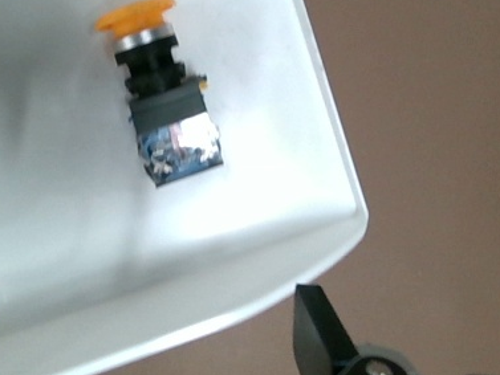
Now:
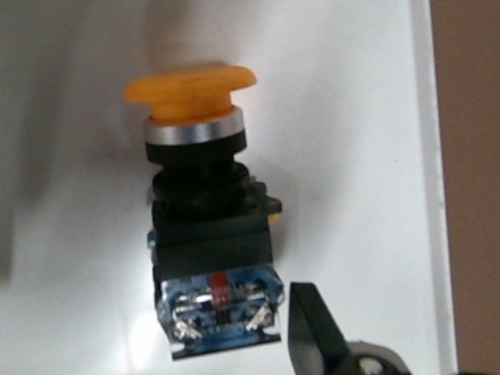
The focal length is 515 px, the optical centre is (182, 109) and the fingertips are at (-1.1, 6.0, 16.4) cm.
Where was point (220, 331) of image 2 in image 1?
[183, 163]
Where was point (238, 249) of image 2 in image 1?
[184, 108]
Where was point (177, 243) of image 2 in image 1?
[144, 111]
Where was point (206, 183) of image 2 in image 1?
[155, 69]
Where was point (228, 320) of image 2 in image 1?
[187, 155]
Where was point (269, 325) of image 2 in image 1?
[214, 155]
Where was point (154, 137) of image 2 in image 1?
[118, 46]
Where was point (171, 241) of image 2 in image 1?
[140, 110]
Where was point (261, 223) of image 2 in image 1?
[195, 89]
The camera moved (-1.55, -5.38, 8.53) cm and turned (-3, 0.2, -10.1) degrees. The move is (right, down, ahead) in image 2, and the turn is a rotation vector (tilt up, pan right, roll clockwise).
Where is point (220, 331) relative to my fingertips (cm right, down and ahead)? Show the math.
In image 1: (183, 163)
Lens distortion: small
With the camera's turn undone = (183, 163) rotated by (3, -0.2, 10.1) degrees = (174, 135)
Shift in y = 135 − 331 = -196 px
Pixels from centre = 135 − 109 = 26 px
Depth = (focal length × move down − pixels from centre × move ahead) ÷ shift = (515 × (-5.38) − 26 × 8.53) ÷ (-196) = (-2770.7 − 221.78) ÷ (-196) = -2992.48 ÷ (-196) = 15.3 cm
Right of the camera = (x − centre x) × depth ÷ focal length = (220 − 182) × 15.3 ÷ 515 = 1.1 cm
Down from the camera = (y − centre y) × depth ÷ focal length = (331 − 109) × 15.3 ÷ 515 = 6.6 cm
Offset = (right, down, depth) − fingertips = (1.1, 6.6, 15.3) − (-1.1, 6.0, 16.4) = (2.2, 0.6, -1.1) cm
Between the fingers? maybe
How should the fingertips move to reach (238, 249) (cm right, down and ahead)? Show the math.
In image 1: (184, 108)
Lens distortion: small
With the camera's turn undone = (184, 108) rotated by (3, -0.2, 10.1) degrees = (185, 81)
Shift in y = 81 − 249 = -168 px
Pixels from centre = 81 − 109 = -28 px
Depth = (focal length × move down − pixels from centre × move ahead) ÷ shift = (515 × (-5.38) − (-28) × 8.53) ÷ (-168) = (-2770.7 − (-238.84)) ÷ (-168) = -2531.86 ÷ (-168) = 15.1 cm
Right of the camera = (x − centre x) × depth ÷ focal length = (238 − 182) × 15.1 ÷ 515 = 1.6 cm
Down from the camera = (y − centre y) × depth ÷ focal length = (249 − 109) × 15.1 ÷ 515 = 4.1 cm
Offset = (right, down, depth) − fingertips = (1.6, 4.1, 15.1) − (-1.1, 6.0, 16.4) = (2.7, -1.9, -1.3) cm
Between the fingers? no
